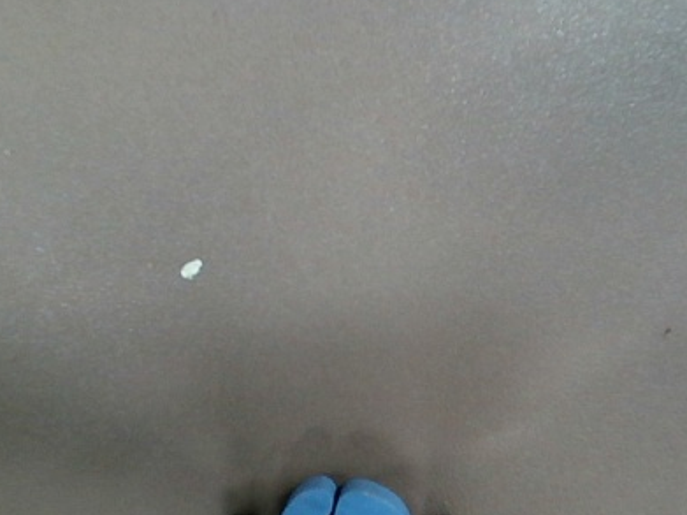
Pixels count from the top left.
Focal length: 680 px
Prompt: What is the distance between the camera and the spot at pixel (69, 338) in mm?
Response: approximately 154 millimeters

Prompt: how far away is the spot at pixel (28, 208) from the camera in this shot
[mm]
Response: approximately 153 millimeters

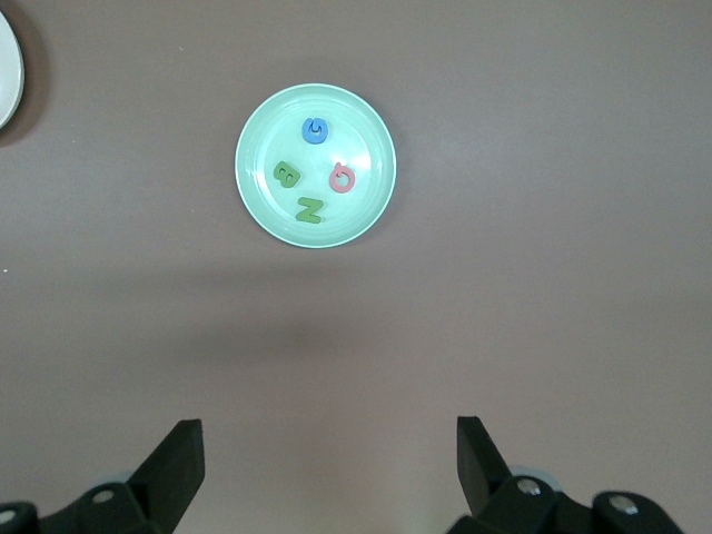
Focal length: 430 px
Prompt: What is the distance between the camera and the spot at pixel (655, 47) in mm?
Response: approximately 520 millimeters

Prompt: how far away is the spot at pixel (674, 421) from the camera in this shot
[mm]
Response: approximately 592 millimeters

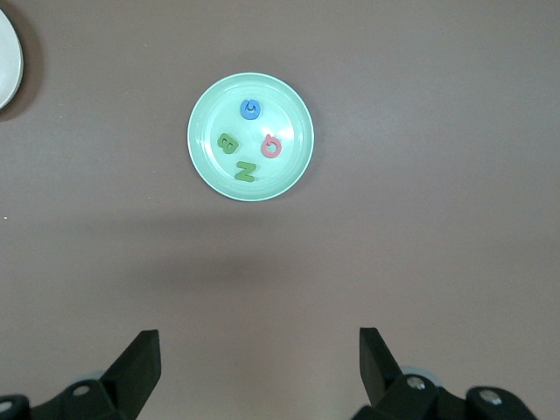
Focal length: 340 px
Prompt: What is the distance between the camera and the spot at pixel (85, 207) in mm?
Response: approximately 573 millimeters

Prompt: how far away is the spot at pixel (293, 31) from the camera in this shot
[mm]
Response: approximately 529 millimeters

